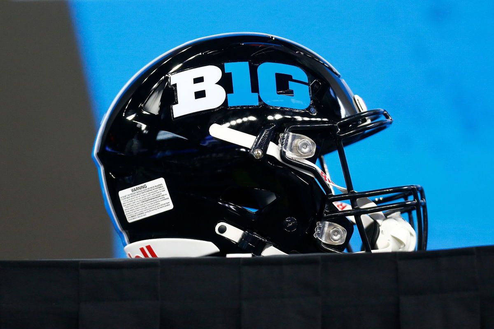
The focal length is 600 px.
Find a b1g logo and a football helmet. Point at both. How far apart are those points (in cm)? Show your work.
B1g logo: pixel (214, 94), depth: about 60.8 cm
Football helmet: pixel (244, 156), depth: about 60.2 cm
Difference in the image plane: about 7.0 cm
Depth difference = 60.8 - 60.2 = 0.6 cm
Distance = sqrt(difference in the image plane^2 + depth difference^2) = sqrt(7.0^2 + 0.6^2) = 7.0 cm
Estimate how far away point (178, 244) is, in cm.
61.4
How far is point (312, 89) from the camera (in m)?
0.632
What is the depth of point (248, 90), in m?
0.613
